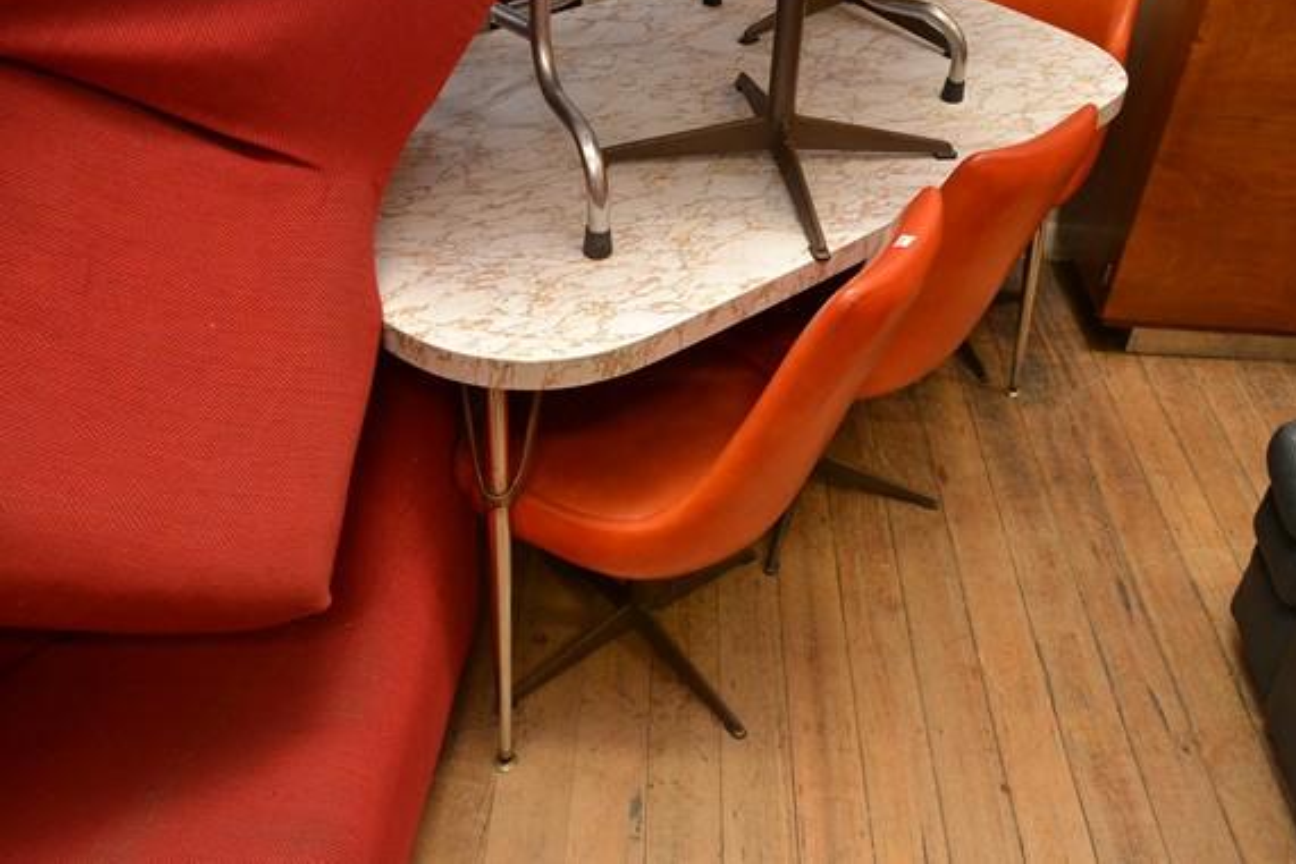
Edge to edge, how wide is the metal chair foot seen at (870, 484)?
0.04 meters
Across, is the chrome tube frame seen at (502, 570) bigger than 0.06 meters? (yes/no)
No
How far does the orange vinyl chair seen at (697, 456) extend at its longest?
0.85 meters
